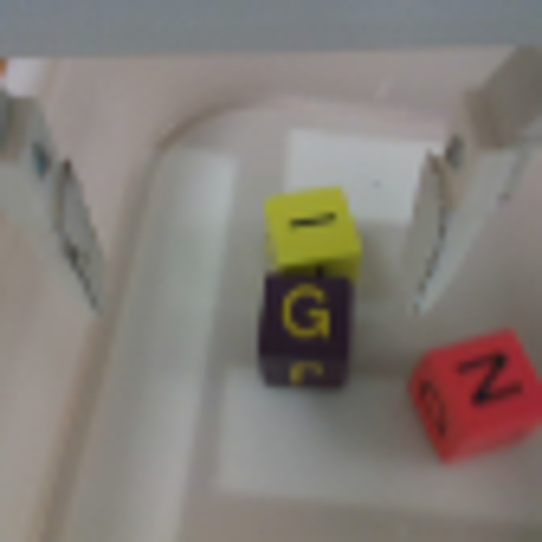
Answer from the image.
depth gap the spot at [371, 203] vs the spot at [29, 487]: 7.9 centimeters
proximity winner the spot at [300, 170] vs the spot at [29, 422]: The spot at [29, 422]
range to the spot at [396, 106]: 35.7 centimeters
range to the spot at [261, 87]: 35.9 centimeters
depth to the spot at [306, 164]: 33.8 centimeters
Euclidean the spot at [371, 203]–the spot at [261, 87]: 8.9 centimeters
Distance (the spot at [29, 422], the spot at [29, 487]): 2.5 centimeters
